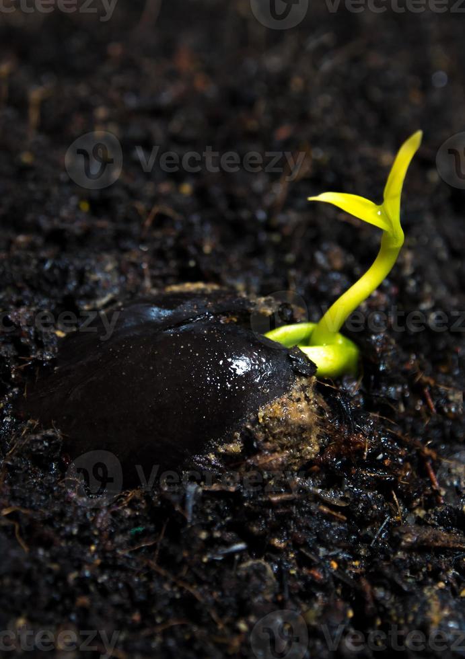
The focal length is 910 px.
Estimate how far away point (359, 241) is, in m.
0.085
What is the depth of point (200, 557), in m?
0.059
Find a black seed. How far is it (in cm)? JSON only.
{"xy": [162, 381], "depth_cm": 6.2}
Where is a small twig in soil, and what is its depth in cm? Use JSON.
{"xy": [434, 481], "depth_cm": 6.7}
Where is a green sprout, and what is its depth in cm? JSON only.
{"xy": [392, 241], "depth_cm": 6.2}
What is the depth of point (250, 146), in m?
0.093
